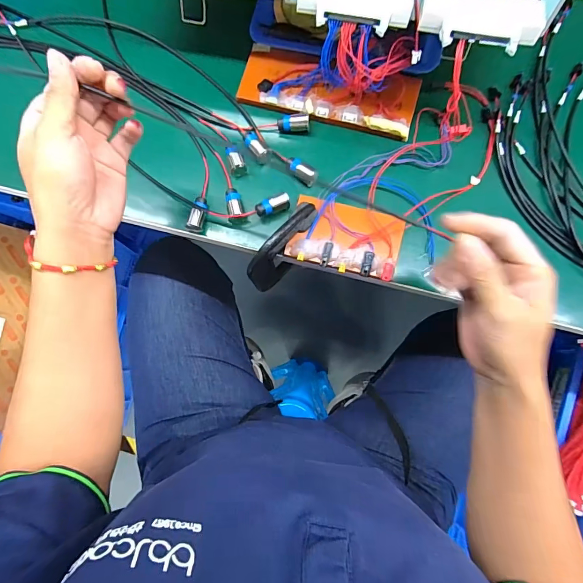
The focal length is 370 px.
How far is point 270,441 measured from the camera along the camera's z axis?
1.130 ft

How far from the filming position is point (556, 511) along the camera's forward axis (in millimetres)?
316

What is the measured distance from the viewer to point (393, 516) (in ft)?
0.866

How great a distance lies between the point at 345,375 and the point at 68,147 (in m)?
0.976

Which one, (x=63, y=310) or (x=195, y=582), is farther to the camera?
(x=63, y=310)

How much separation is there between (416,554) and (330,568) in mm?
69

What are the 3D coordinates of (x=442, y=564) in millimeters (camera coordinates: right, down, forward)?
(98, 178, 245)

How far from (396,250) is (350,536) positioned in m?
0.267

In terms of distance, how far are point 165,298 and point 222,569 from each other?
0.420 metres

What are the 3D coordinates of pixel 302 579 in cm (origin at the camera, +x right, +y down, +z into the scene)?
(0.6, 15.6, 20.1)

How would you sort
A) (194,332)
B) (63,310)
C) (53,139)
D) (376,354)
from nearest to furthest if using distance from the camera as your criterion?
(53,139), (63,310), (194,332), (376,354)

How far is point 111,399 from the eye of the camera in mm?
332

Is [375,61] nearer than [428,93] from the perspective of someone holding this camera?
Yes

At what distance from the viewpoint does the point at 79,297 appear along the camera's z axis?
291 millimetres

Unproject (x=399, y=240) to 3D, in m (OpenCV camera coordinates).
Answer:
(0.112, -0.053, 0.396)

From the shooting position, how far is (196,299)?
0.578 m

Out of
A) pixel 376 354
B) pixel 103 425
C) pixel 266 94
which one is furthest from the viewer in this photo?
pixel 376 354

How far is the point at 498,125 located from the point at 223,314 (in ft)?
1.474

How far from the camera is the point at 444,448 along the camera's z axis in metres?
0.521

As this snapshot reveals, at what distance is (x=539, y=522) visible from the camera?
1.030ft

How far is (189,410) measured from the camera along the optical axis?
1.737 ft

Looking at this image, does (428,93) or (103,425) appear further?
(428,93)

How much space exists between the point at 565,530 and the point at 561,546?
1.3 centimetres
